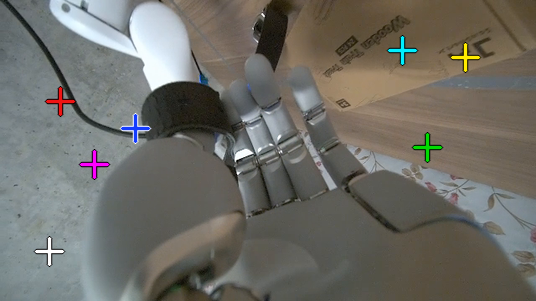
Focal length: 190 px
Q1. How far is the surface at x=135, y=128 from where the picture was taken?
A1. I'd estimate 27.8 in.

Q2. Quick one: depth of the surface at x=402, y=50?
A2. Estimated at 7.0 in.

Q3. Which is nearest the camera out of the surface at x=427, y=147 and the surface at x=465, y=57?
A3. Looks like the surface at x=465, y=57.

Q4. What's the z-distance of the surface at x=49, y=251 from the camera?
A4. Approximately 25.6 in.

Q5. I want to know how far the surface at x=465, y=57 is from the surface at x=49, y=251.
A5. Around 43.5 in.

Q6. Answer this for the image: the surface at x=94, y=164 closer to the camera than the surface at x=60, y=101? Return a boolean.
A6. False

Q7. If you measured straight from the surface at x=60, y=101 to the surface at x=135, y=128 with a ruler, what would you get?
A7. 7.9 in

